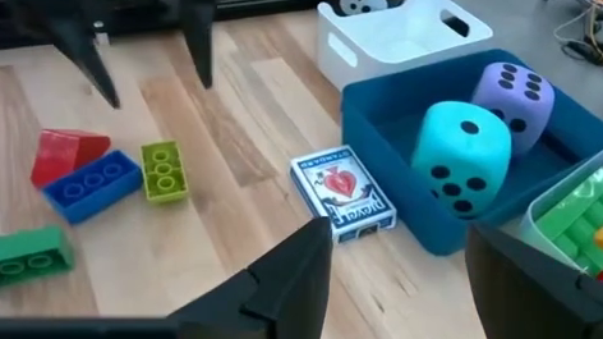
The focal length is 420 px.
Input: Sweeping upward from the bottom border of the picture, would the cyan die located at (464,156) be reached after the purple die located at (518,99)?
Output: no
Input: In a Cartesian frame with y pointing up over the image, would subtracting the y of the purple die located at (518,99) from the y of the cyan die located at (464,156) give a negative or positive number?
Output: negative
